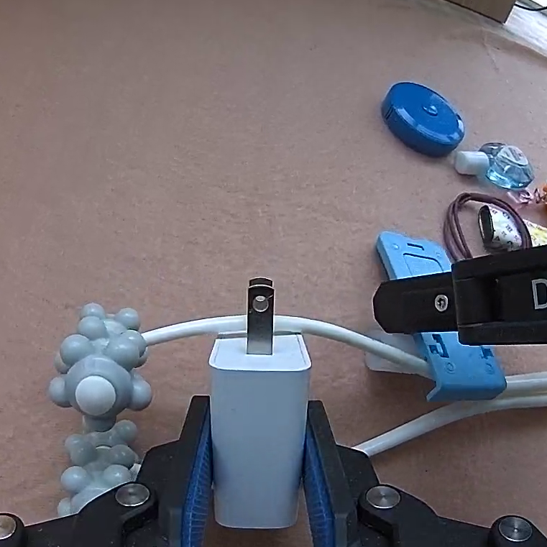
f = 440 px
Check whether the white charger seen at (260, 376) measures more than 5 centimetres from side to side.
nope

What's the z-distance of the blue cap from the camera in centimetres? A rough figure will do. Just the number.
21

